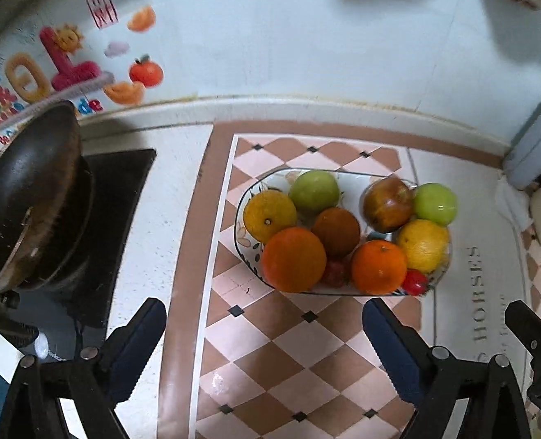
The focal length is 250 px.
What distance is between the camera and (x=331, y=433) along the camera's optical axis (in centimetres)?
19.8

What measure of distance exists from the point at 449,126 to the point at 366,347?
39.0 cm

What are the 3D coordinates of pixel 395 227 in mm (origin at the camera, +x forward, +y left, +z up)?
(262, -143, -8)

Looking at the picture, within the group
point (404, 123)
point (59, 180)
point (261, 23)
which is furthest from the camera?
point (404, 123)

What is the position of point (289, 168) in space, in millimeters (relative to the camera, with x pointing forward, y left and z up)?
(320, -25, 66)

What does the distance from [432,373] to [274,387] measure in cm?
21.9

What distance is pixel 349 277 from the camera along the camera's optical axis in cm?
25.0

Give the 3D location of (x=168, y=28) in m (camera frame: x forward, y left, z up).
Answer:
(0.248, 0.134, 0.261)

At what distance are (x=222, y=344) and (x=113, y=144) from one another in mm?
411

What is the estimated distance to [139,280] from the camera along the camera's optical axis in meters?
0.29

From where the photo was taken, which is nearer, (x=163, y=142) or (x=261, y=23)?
(x=261, y=23)

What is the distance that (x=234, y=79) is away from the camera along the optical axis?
1.106ft

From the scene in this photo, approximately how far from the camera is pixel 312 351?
9.66 inches

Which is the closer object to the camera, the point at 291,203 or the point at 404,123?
the point at 291,203

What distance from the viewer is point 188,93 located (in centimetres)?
36.0

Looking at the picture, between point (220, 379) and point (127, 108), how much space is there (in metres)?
0.46

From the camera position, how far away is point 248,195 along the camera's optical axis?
303 millimetres

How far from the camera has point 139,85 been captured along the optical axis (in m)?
0.33

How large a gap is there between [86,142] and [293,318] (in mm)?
527

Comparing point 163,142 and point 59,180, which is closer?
point 59,180

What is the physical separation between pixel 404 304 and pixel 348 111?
294 millimetres

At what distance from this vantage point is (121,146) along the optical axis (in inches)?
15.61

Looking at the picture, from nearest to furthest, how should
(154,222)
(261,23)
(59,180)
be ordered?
(59,180) < (261,23) < (154,222)
